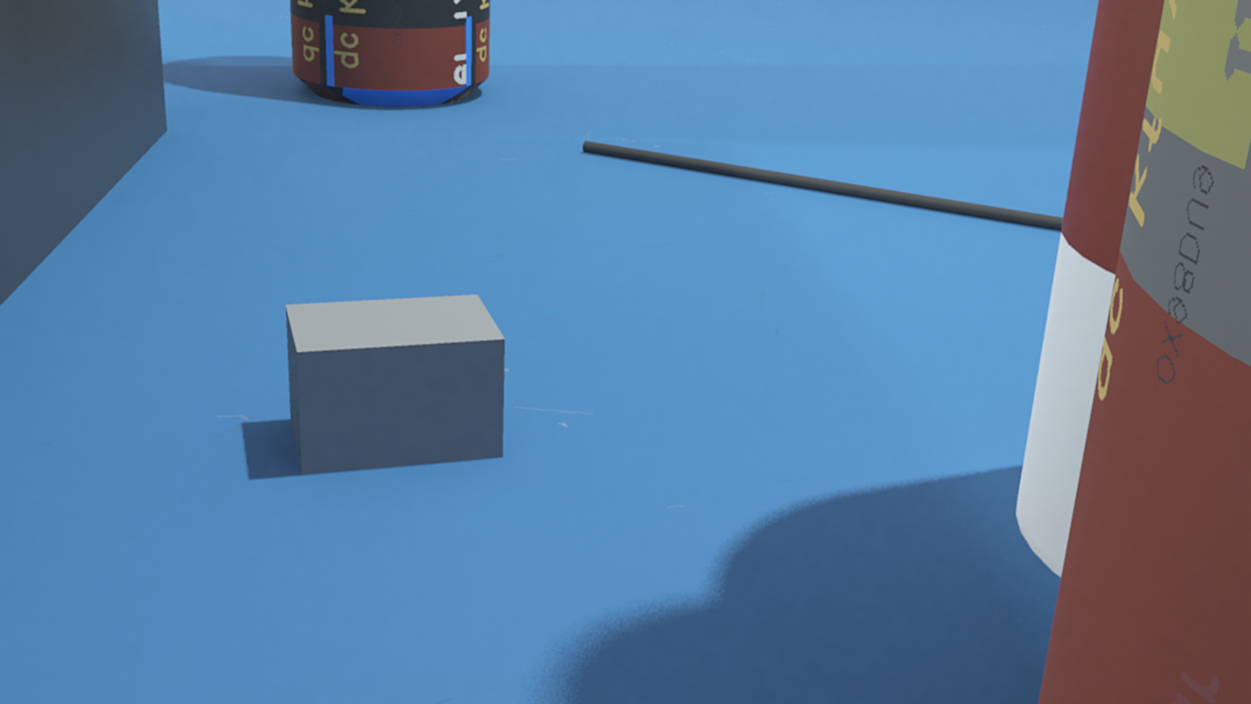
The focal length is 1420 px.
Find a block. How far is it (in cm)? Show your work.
Position in the image: (394, 382)
Edges: (289, 389), (503, 378)
Span in the image = √((503 - 289)² + (389 - 378)²) = 214 px
Physical span ≈ 2.9 cm
Distance from the camera = focal length × physical span / span in the image = 1420 × 2.9 / 214 = 19.2 cm
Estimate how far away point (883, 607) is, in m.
0.17
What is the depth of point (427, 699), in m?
0.15
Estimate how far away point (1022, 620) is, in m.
0.17
